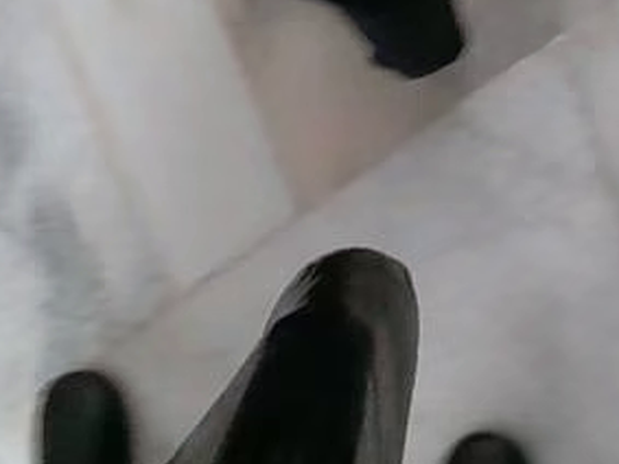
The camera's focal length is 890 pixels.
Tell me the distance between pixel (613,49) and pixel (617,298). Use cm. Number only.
18.6
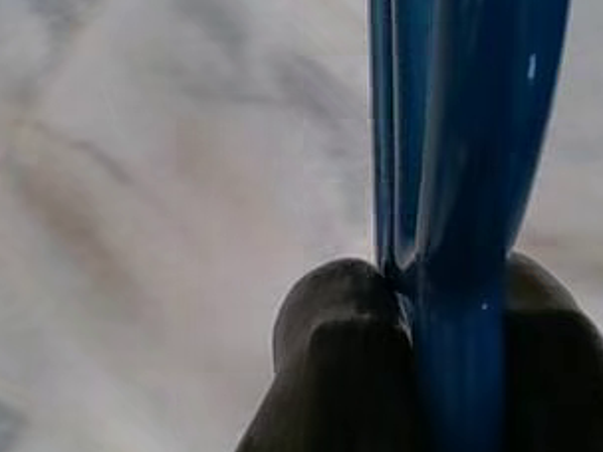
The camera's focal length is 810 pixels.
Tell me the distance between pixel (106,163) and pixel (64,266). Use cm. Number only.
8.7
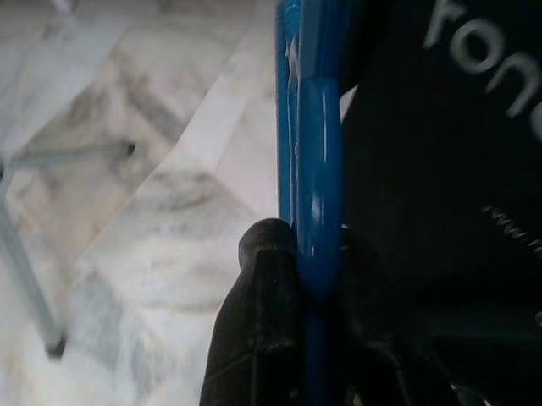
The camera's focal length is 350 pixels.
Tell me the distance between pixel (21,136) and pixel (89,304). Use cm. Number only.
47.1
